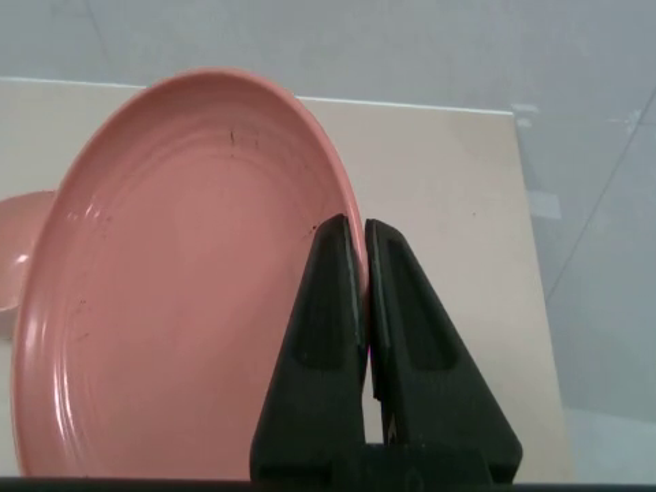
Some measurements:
Question: The surface at (x=481, y=34) is how far from the camera? Answer in centimeters.
Answer: Roughly 57.9 cm.

Question: Looking at this photo, what's the depth of the surface at (x=123, y=168)? Answer in centimeters.
Answer: Roughly 19.4 cm.

Question: Okay, the surface at (x=622, y=442) versus the surface at (x=110, y=212): which one's closer to the camera?
Answer: The surface at (x=110, y=212).

Question: i need the depth for the surface at (x=168, y=407)
Answer in centimeters.
Answer: Roughly 16.6 cm.

